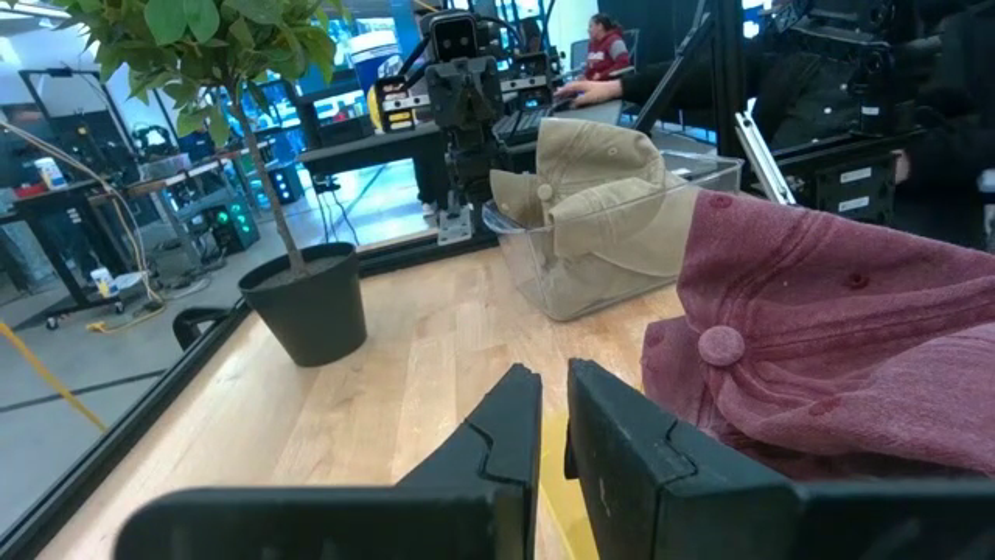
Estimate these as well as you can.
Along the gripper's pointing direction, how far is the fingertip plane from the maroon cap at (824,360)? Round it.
Approx. 8 centimeters.

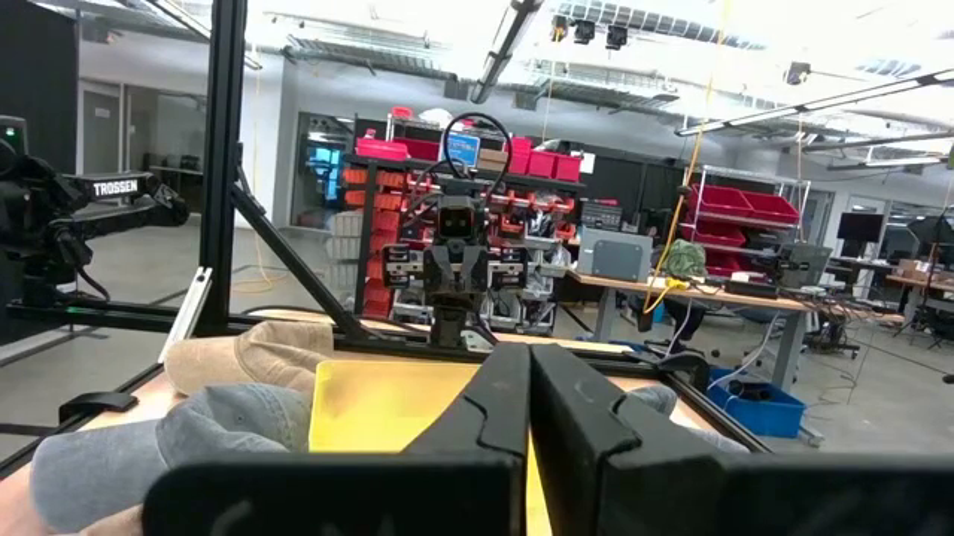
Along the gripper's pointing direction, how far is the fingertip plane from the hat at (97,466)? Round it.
Approx. 17 centimeters.

